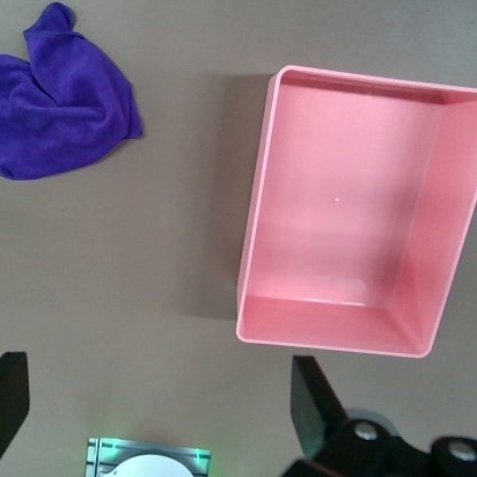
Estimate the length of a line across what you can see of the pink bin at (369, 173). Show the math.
Actual size ≈ 24.8 cm
Edge pixels: (251, 197), (466, 231)
Apparent size = √((466 − 251)² + (231 − 197)²) = 218 px
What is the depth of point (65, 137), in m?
0.551
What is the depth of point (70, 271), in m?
0.625
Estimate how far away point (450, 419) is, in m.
0.698
